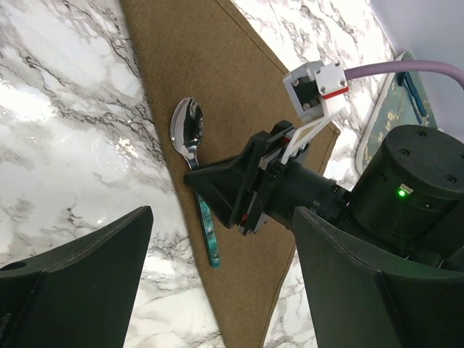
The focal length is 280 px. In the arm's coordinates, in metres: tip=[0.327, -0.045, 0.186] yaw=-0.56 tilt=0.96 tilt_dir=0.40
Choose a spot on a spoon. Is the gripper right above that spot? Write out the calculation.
Spoon: pixel (187, 117)
Going straight down, the gripper lands at: (117, 178)
Error right in the picture ~ 0.066 m
Error up in the picture ~ 0.060 m
Picture right, in the arm's axes = (cos(yaw), sin(yaw)) = (cos(-0.56), sin(-0.56)) = (0.847, -0.531)
Picture up, in the arm's axes = (-sin(yaw), cos(yaw)) = (0.531, 0.847)
Move = error right * picture right + error up * picture up = 0.066 * (0.847, -0.531) + 0.060 * (0.531, 0.847) = (0.088, 0.016) m
Target = tip + move = (0.327, -0.045) + (0.088, 0.016) = (0.415, -0.029) m
Distance to move = sqrt(0.088**2 + 0.016**2) = 0.089 m
Lined up (within 0.02 m)? 0.089 >= 0.02, so no
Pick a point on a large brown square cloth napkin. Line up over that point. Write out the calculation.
Large brown square cloth napkin: pixel (199, 50)
Going straight down, the gripper lands at: (117, 178)
Error right in the picture ~ 0.092 m
Error up in the picture ~ 0.136 m
Picture right, in the arm's axes = (cos(yaw), sin(yaw)) = (cos(-0.56), sin(-0.56)) = (0.847, -0.531)
Picture up, in the arm's axes = (-sin(yaw), cos(yaw)) = (0.531, 0.847)
Move = error right * picture right + error up * picture up = 0.092 * (0.847, -0.531) + 0.136 * (0.531, 0.847) = (0.150, 0.066) m
Target = tip + move = (0.327, -0.045) + (0.150, 0.066) = (0.477, 0.021) m
Distance to move = sqrt(0.150**2 + 0.066**2) = 0.164 m
Lined up before moving (within 0.02 m)? 0.164 >= 0.02, so no
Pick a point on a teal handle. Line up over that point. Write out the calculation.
Teal handle: pixel (214, 250)
Going straight down, the gripper lands at: (117, 178)
Error right in the picture ~ 0.110 m
Error up in the picture ~ -0.101 m
Picture right, in the arm's axes = (cos(yaw), sin(yaw)) = (cos(-0.56), sin(-0.56)) = (0.847, -0.531)
Picture up, in the arm's axes = (-sin(yaw), cos(yaw)) = (0.531, 0.847)
Move = error right * picture right + error up * picture up = 0.110 * (0.847, -0.531) + (-0.101) * (0.531, 0.847) = (0.040, -0.144) m
Target = tip + move = (0.327, -0.045) + (0.040, -0.144) = (0.367, -0.189) m
Distance to move = sqrt(0.040**2 + (-0.144)**2) = 0.149 m
Lined up before moving (within 0.02 m)? 0.149 >= 0.02, so no
